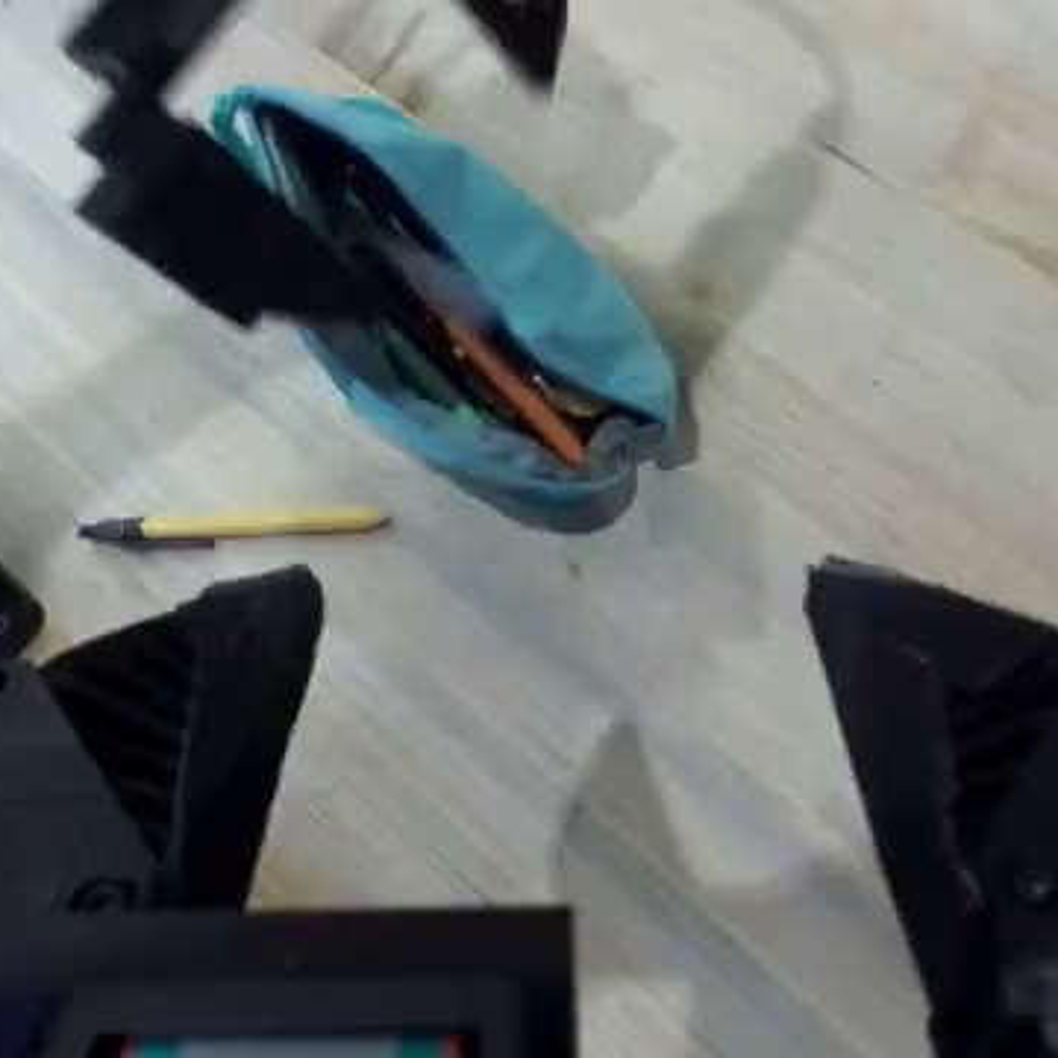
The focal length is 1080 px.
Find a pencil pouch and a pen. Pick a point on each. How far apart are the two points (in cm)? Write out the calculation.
Pencil pouch: pixel (462, 254), depth ≈ 38.9 cm
Pen: pixel (339, 518), depth ≈ 46.7 cm
Offset in the image plane ≈ 11.3 cm
Depth offset = 46.7 - 38.9 = 7.8 cm
Distance = sqrt(offset in the image plane^2 + depth offset^2) = sqrt(11.3^2 + 7.8^2) = 13.7 cm
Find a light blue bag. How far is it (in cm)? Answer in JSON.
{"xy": [559, 304], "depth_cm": 39.3}
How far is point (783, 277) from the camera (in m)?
0.455
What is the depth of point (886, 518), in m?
0.425
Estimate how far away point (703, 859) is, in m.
0.411
